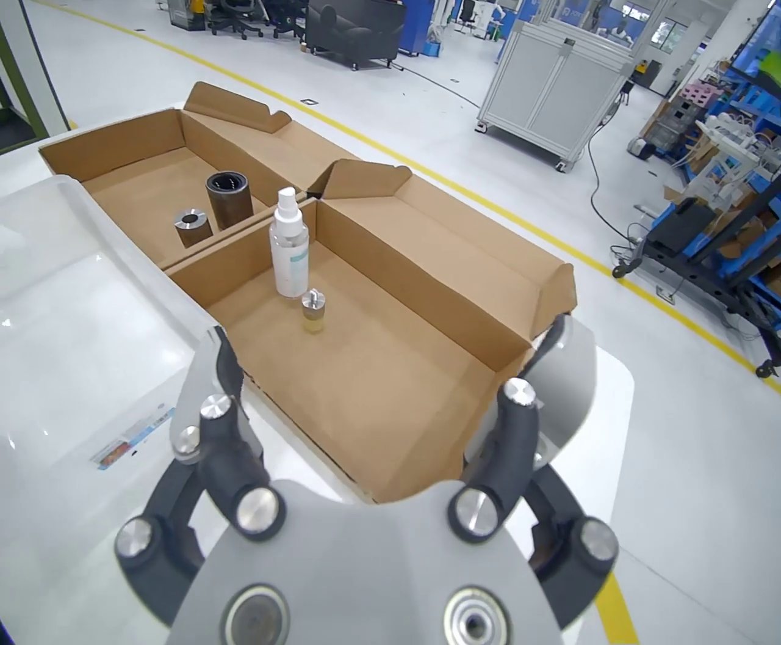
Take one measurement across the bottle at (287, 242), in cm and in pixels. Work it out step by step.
Actual size ≈ 3.9 cm
Edges: (270, 244), (308, 241)
Apparent size = √((308 - 270)² + (244 - 241)²) = 38 px
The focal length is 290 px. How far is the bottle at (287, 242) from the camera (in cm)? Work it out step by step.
Depth = focal length · actual size / apparent size = 290 · 3.9 / 38 = 29.8 cm
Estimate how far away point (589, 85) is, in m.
2.194
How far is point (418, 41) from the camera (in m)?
4.164
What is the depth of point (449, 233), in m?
0.508
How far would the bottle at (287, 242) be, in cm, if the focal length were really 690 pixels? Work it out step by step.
Depth = focal length · actual size / apparent size = 690 · 3.9 / 38 = 70.8 cm
